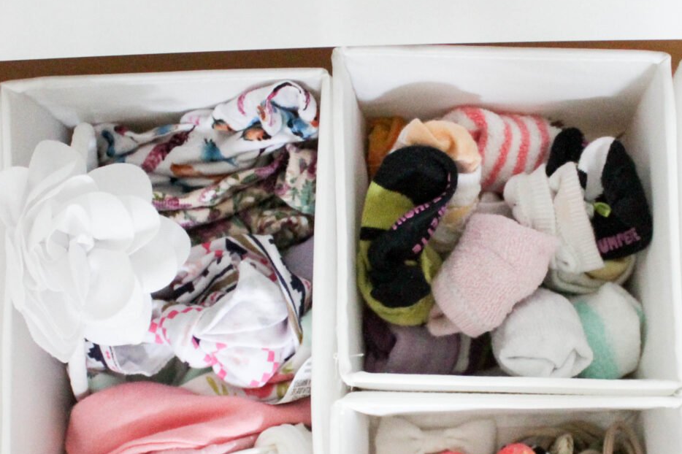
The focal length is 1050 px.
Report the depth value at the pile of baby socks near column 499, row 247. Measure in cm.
approximately 43.8 centimetres
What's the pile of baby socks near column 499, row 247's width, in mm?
approximately 125 millimetres
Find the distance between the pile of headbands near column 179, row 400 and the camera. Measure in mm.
approximately 454 millimetres
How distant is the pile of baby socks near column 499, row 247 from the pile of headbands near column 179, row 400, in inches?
approximately 6.0 inches
